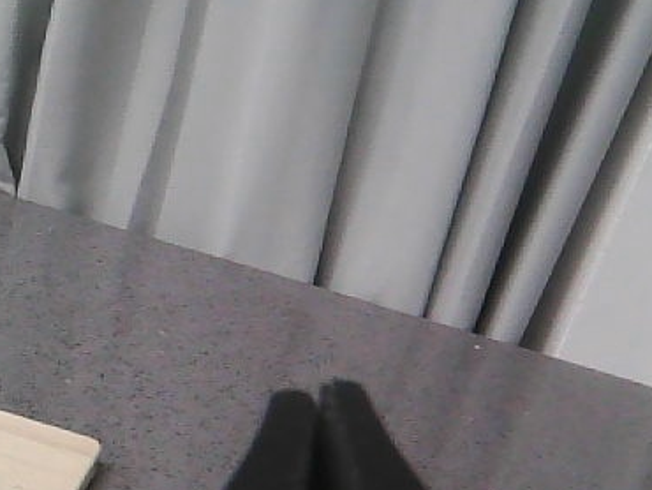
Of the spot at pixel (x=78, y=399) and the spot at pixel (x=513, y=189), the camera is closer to the spot at pixel (x=78, y=399).
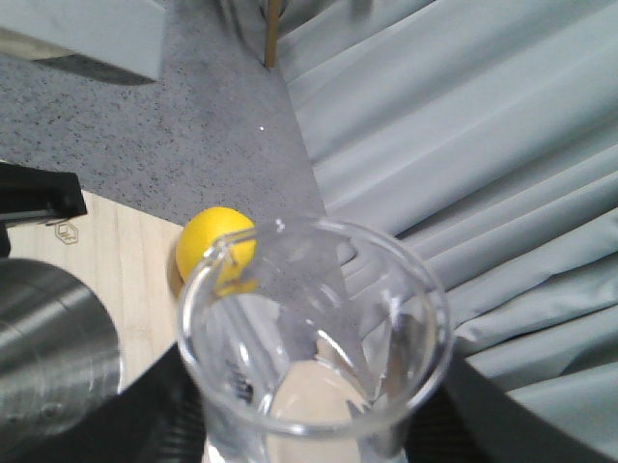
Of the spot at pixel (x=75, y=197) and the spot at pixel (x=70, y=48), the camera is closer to the spot at pixel (x=70, y=48).
